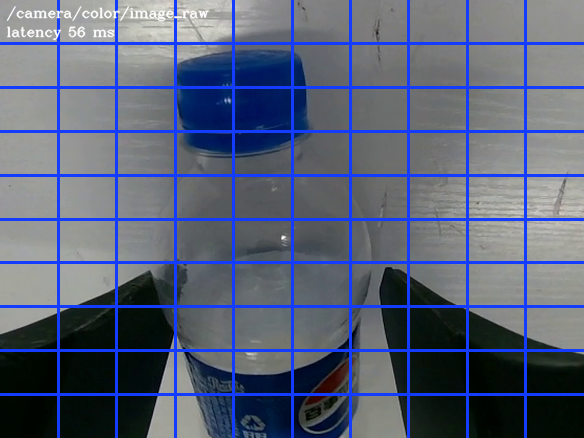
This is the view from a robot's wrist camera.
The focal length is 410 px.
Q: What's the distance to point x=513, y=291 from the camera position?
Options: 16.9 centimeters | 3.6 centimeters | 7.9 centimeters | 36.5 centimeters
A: 16.9 centimeters
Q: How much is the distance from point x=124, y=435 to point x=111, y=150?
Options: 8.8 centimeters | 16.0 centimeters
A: 8.8 centimeters
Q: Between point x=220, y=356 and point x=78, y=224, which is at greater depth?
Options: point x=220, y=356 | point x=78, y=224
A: point x=78, y=224
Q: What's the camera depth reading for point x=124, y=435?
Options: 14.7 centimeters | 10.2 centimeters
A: 10.2 centimeters
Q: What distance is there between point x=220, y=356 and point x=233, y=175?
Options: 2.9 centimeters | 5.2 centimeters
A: 5.2 centimeters
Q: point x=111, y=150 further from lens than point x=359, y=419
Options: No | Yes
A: No
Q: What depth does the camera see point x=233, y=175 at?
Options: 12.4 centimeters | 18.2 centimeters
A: 12.4 centimeters
